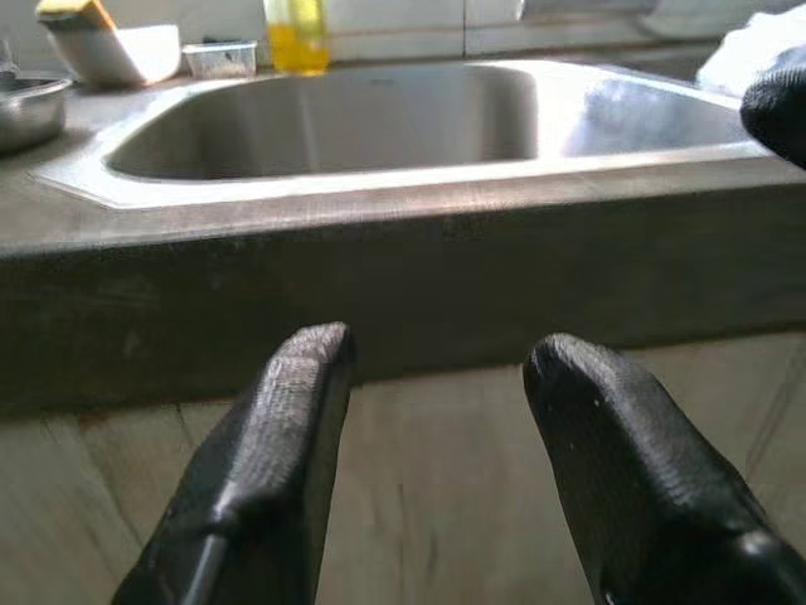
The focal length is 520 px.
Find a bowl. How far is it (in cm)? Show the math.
Pixel: (135, 56)
Edge pixels: (113, 30), (117, 86)
Size in the image = sqrt((117 - 113)^2 + (86 - 30)^2) = 56 px
Actual size ≈ 5.4 cm
Depth = focal length * actual size / size in the image = 520 * 5.4 / 56 = 50.1 cm
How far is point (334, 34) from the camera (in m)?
0.640
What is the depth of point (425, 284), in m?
0.199
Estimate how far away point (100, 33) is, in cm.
50.7
